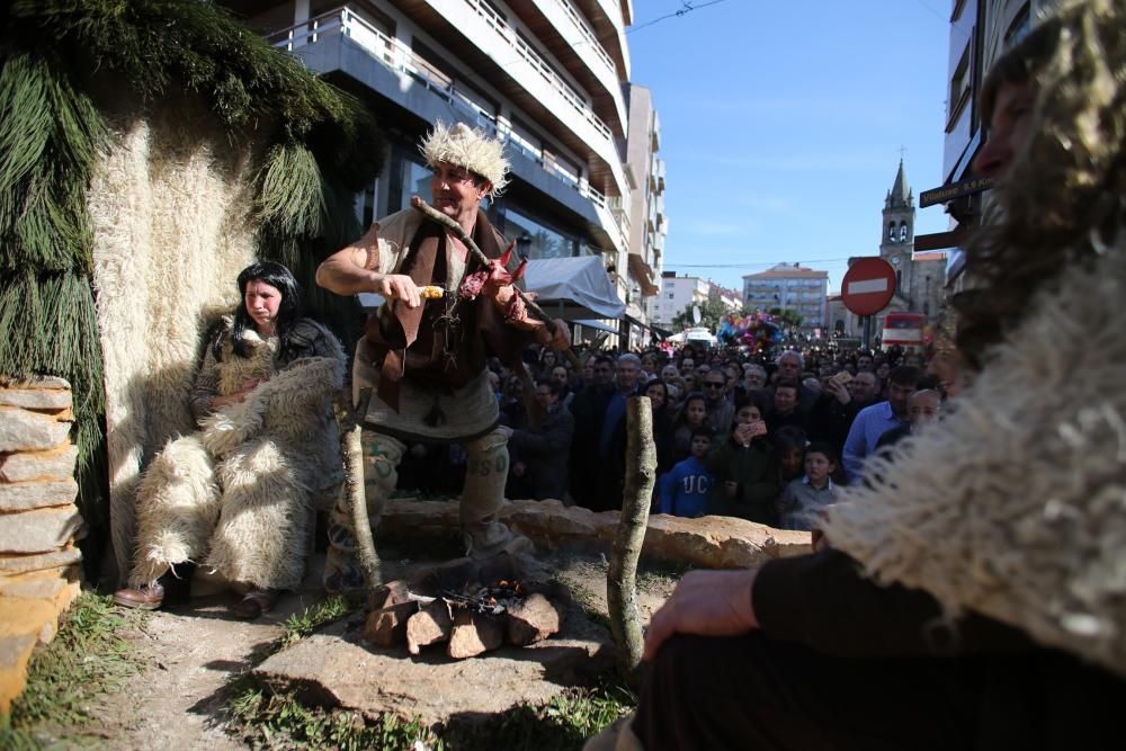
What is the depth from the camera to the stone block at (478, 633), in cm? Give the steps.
Edges: (449, 637), (504, 636)
Real span across the view: about 19.1 cm
Span in pixels = sqrt((504 - 449)^2 + (637 - 636)^2) = 55 px
Focal length: about 660 px
Depth = focal length * real span / span in pixels = 660 * 19.1 / 55 = 229.2 cm
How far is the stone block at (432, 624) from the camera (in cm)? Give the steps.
Edges: (446, 602), (410, 654)
Real span across the view: about 21.6 cm
Span in pixels = sqrt((446 - 410)^2 + (654 - 602)^2) = 63 px
Depth = focal length * real span / span in pixels = 660 * 21.6 / 63 = 226.3 cm
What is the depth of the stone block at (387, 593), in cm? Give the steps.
Edges: (369, 599), (408, 590)
Real span across the view: about 14.7 cm
Span in pixels = sqrt((408 - 369)^2 + (599 - 590)^2) = 40 px
Depth = focal length * real span / span in pixels = 660 * 14.7 / 40 = 242.6 cm
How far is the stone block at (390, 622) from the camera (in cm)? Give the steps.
Edges: (365, 639), (416, 603)
Real span across the view: about 22.0 cm
Span in pixels = sqrt((416 - 365)^2 + (639 - 603)^2) = 62 px
Depth = focal length * real span / span in pixels = 660 * 22.0 / 62 = 234.2 cm
